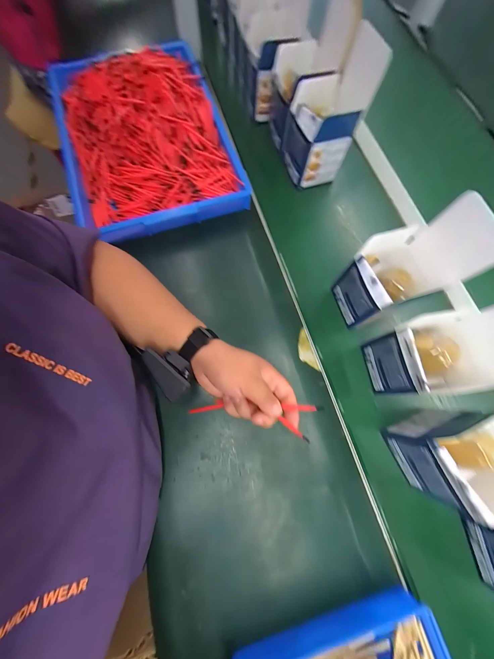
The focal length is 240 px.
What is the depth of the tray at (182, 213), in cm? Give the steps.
Endpoints: (105, 56), (144, 236)
Real span: about 33.3 cm
Apparent span = sqrt((144 - 105)^2 + (236 - 56)^2) = 184 px
Distance from the camera = focal length * real span / apparent span = 240 * 33.3 / 184 = 43.4 cm
